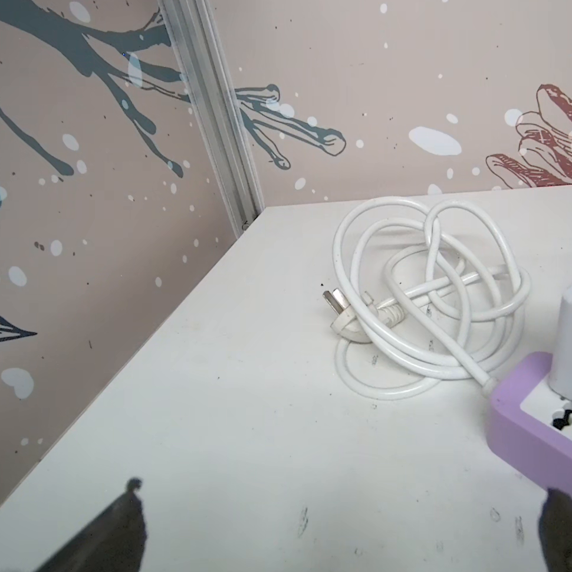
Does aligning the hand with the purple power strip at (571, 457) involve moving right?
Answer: Yep.
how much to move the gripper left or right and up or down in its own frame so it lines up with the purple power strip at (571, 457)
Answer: Right by 97 mm, down by 48 mm.
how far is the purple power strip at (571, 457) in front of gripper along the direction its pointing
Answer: Approximately 54 mm.
